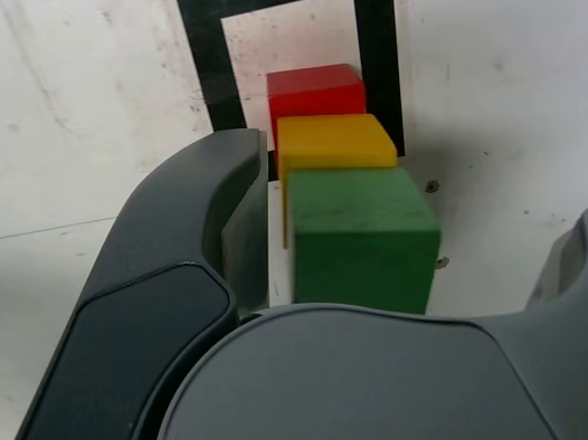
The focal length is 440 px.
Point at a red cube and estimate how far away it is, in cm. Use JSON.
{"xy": [320, 91], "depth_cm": 18.1}
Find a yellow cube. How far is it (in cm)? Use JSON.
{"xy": [311, 133], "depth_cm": 16.5}
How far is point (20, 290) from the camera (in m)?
0.286
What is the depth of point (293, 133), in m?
0.166
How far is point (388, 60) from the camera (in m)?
0.212
